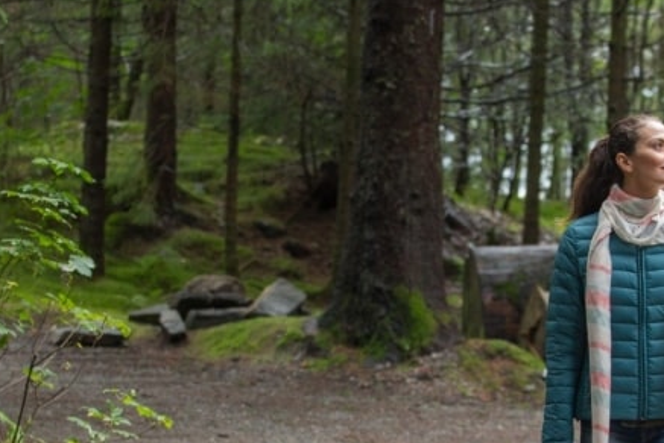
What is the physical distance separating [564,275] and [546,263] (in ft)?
35.1

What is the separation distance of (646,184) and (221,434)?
673cm

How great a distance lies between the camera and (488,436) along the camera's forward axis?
11183 millimetres

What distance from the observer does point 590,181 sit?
14.6ft

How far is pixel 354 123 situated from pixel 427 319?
575cm

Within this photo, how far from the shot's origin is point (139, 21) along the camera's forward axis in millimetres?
20645

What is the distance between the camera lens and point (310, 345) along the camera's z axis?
1384 cm

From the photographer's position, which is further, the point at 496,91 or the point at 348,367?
the point at 496,91

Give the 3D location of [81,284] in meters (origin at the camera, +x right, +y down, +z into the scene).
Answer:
(-3.52, 0.90, 19.05)

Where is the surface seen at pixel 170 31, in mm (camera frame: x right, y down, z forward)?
(-2161, -2551, 18494)

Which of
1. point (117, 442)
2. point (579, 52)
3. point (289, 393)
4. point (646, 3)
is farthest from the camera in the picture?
point (646, 3)

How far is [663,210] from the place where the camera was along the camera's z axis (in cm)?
430

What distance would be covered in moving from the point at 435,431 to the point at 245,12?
8697mm

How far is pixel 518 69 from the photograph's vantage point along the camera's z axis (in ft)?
72.5

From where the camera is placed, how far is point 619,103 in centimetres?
1827

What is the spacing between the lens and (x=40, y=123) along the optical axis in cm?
2322

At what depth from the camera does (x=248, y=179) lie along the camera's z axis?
963 inches

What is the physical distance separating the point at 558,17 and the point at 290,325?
1237 cm

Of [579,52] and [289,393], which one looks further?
[579,52]

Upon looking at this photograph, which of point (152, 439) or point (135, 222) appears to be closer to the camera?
point (152, 439)

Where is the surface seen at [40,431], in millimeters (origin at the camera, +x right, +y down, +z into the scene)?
(-2165, 1564, 9982)

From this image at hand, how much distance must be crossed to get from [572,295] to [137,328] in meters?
12.5

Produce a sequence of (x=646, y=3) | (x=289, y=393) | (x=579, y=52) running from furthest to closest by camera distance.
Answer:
(x=646, y=3)
(x=579, y=52)
(x=289, y=393)
